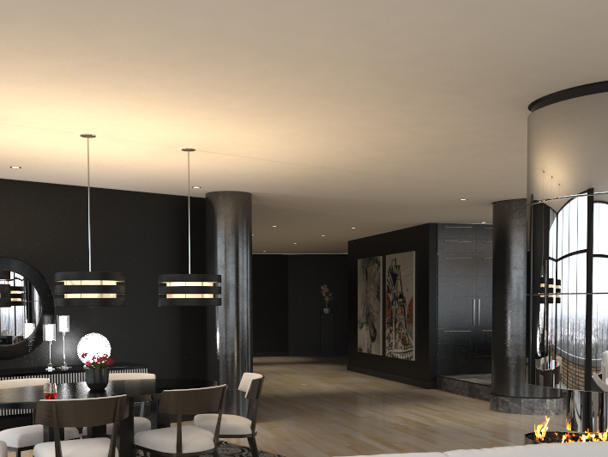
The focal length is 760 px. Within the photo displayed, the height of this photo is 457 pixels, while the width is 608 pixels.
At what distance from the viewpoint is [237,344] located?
875cm

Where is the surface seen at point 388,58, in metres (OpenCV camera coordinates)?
(0.45, -0.89, 4.23)

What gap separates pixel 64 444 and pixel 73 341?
3149mm

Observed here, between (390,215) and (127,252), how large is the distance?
14.4ft

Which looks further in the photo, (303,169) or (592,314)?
(303,169)

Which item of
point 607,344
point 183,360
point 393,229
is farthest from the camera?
point 393,229

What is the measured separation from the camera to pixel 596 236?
4.63 m

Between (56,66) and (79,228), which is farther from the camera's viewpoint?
(79,228)

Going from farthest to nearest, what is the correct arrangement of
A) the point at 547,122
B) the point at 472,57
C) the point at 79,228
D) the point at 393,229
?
the point at 393,229, the point at 79,228, the point at 547,122, the point at 472,57

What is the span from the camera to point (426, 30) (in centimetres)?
382

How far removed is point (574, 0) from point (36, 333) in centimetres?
631

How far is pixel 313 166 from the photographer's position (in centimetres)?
738

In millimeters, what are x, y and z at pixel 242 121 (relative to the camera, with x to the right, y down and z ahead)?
(-445, -755, 5580)

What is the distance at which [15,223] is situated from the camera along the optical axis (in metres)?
7.91

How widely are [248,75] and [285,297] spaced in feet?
52.6

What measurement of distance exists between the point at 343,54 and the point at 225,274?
4995mm

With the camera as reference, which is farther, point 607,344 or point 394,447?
point 394,447

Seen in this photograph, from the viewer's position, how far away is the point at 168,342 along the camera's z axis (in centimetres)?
893

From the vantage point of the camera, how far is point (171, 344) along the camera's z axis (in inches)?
352

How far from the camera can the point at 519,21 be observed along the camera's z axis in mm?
3730

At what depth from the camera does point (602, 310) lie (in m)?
4.57

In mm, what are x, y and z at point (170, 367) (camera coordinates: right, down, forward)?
(-1607, 1653, 8918)

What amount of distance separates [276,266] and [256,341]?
6.76ft
